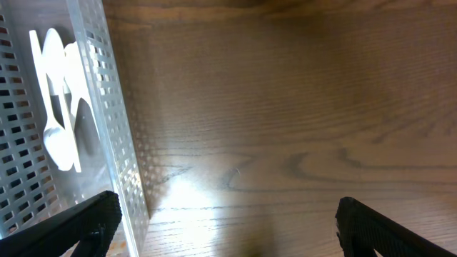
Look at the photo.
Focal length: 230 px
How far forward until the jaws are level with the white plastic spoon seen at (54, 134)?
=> 0.175 meters.
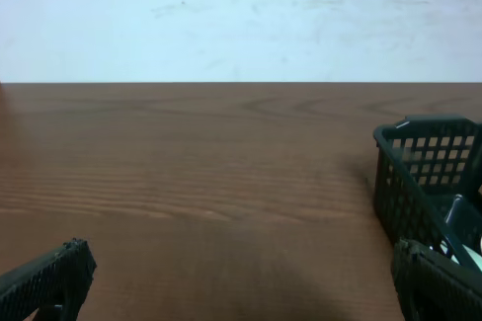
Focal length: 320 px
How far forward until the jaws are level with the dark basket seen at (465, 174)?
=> 0.207 meters.
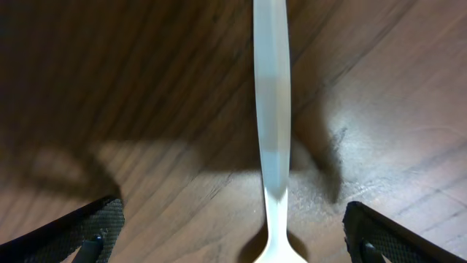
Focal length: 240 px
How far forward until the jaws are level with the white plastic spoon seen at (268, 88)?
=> 0.005 meters.
